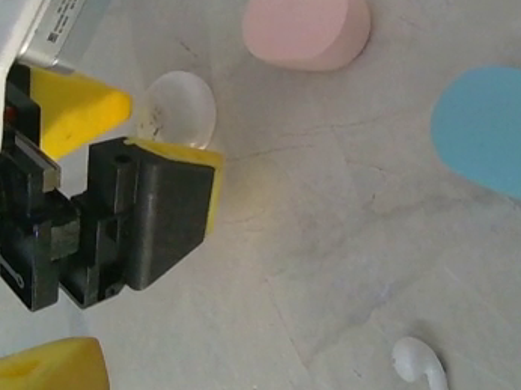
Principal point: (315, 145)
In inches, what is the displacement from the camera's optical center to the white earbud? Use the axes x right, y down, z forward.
(1.4, 3.1, 8.5)
